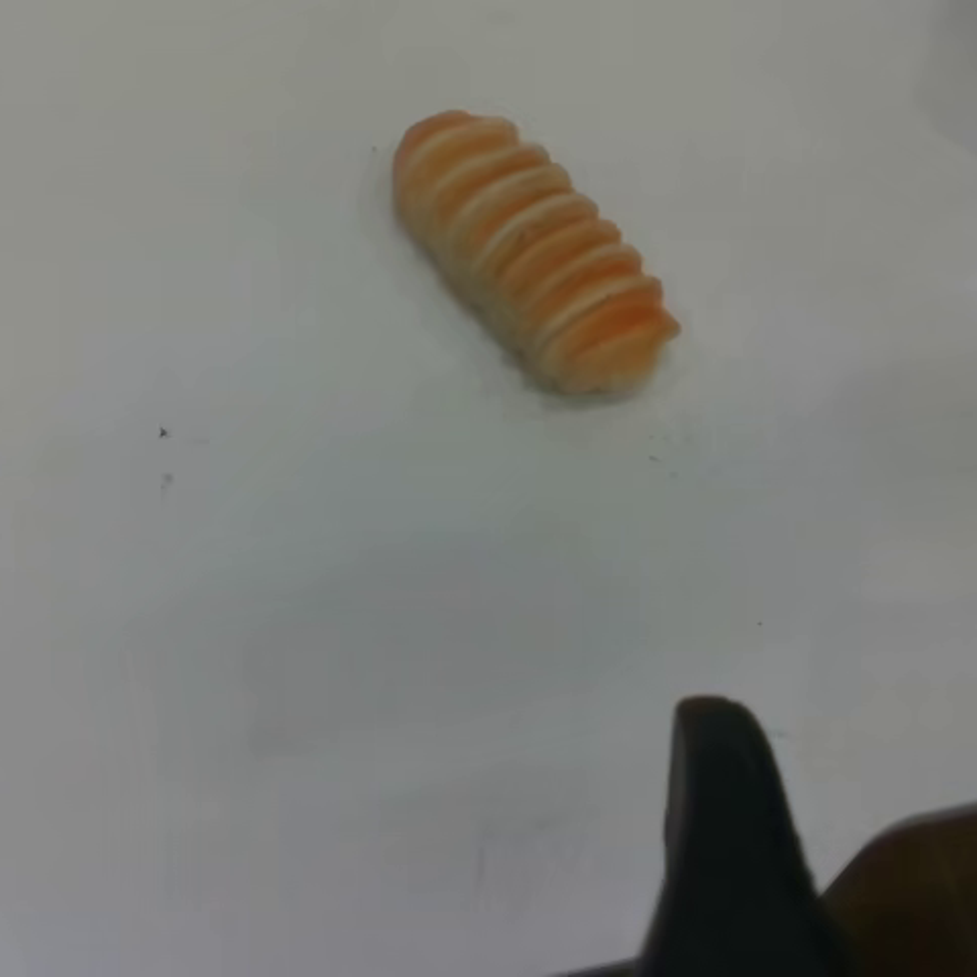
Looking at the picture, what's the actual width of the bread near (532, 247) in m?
about 0.062 m
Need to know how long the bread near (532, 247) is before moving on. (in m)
about 0.138 m
